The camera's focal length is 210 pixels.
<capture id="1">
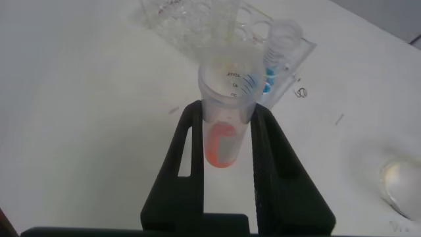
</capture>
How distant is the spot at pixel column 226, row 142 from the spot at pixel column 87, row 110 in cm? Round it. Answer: Best guess: 26 centimeters.
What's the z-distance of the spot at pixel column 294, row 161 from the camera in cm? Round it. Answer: Roughly 8 centimeters from the viewpoint.
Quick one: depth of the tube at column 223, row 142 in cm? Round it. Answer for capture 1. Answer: Maybe 13 centimeters.
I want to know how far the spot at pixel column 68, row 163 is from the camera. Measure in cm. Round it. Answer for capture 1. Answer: 28 centimeters.
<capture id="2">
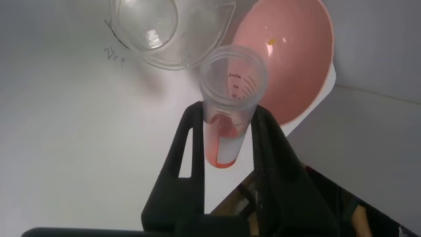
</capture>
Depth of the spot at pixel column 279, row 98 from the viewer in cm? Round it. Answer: It's 29 centimeters away.
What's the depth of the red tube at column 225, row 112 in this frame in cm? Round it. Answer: Estimated at 10 centimeters.
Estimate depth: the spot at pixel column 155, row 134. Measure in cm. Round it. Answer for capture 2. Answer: That's 27 centimeters.
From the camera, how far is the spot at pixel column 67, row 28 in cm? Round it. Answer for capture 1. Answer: 36 centimeters from the camera.
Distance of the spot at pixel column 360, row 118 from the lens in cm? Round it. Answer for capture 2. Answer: The camera is 41 centimeters from the spot at pixel column 360, row 118.
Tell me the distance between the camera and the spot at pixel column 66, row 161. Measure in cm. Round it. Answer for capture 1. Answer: Looks like 28 centimeters.
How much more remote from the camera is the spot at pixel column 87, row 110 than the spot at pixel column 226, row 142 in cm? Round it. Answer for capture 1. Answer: 17 centimeters farther.
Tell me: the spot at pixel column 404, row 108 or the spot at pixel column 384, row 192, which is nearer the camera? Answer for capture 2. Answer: Going with the spot at pixel column 404, row 108.
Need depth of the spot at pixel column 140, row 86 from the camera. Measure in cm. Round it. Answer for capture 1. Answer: Depth: 32 centimeters.
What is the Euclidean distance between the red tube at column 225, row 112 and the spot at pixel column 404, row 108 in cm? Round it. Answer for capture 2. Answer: About 37 centimeters apart.
